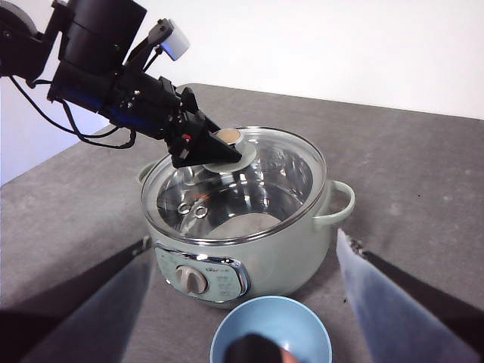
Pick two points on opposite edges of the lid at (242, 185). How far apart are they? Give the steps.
Real size ~ 22.7 cm
Edges: (150, 222), (321, 155)
Apparent size = sqrt((321 - 150)**2 + (222 - 155)**2) = 184 px
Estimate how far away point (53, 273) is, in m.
0.535
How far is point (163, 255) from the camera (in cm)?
38.9
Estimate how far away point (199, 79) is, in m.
1.068
